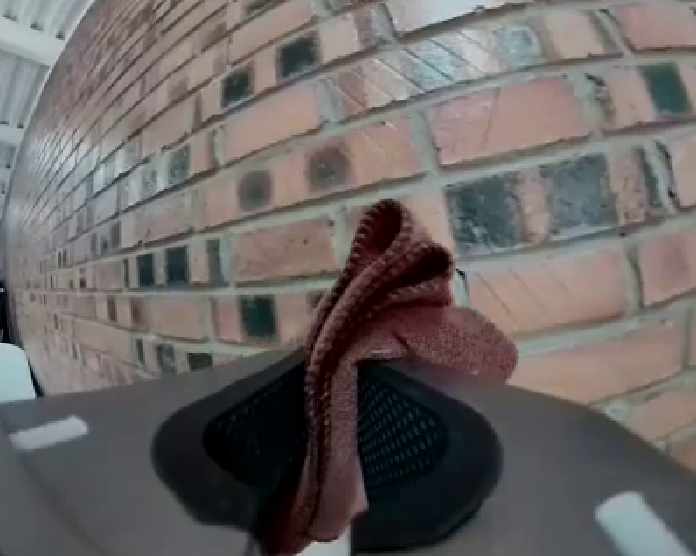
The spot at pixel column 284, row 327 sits 0.232 metres from the camera.
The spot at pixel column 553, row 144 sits 0.136 metres from the camera.
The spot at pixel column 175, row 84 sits 0.253 metres from the camera.
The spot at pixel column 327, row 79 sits 0.183 metres from the camera.
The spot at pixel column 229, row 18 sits 0.209 metres from the camera.
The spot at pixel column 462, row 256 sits 0.172 metres from the camera.
